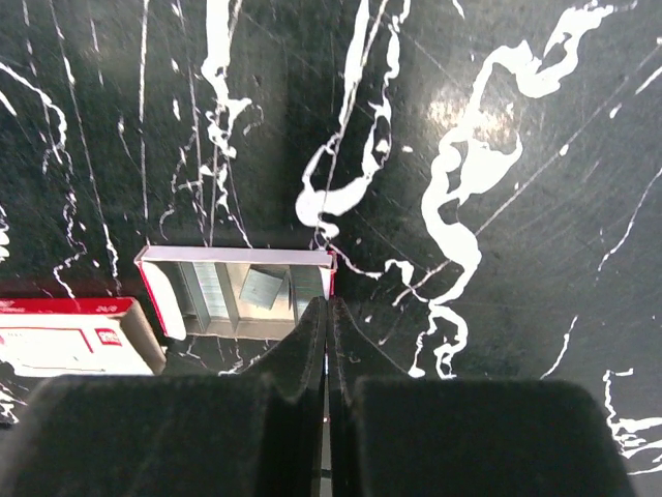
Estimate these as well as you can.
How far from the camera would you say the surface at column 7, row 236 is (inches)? 5.9in
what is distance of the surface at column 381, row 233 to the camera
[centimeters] 13.6cm
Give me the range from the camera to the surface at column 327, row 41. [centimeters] 10.2cm
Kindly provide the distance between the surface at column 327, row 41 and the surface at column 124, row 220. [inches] 3.6in
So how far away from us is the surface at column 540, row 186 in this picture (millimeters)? 121mm
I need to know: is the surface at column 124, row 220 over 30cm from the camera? Nope
